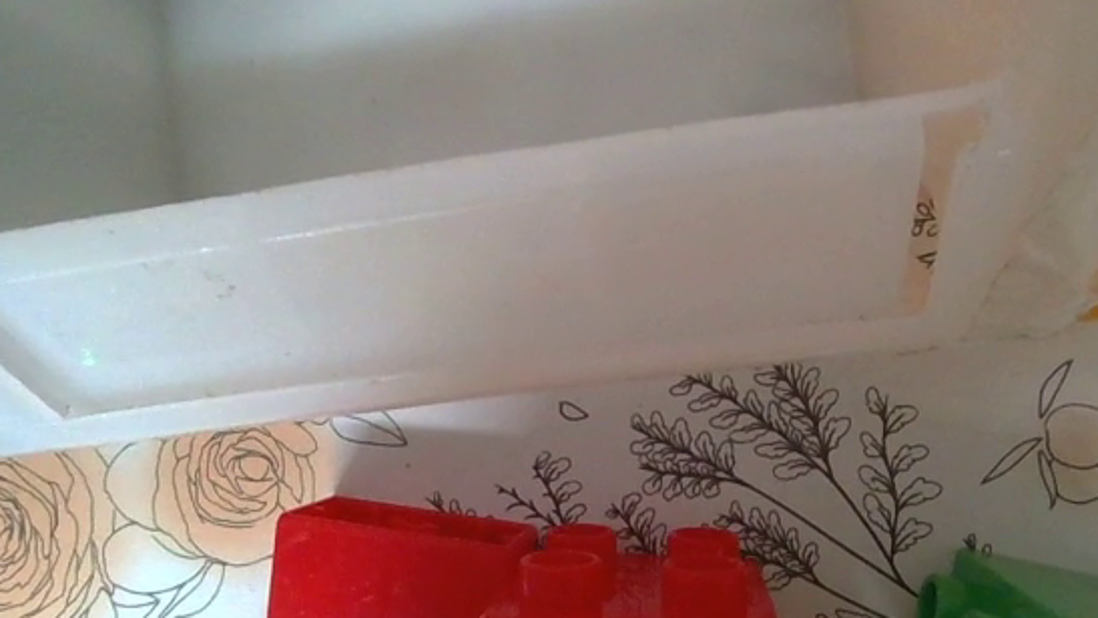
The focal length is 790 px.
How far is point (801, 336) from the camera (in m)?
0.077
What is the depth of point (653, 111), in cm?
10.8
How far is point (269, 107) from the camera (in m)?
0.114
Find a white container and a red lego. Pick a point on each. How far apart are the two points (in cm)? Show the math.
White container: pixel (422, 147), depth ≈ 11.2 cm
Red lego: pixel (378, 582), depth ≈ 10.1 cm
Offset across the image ≈ 5.9 cm
Depth offset = 11.2 − 10.1 = 1.1 cm
Distance = √(offset across the image² + depth offset²) = √(5.9² + 1.1²) = 6.0 cm
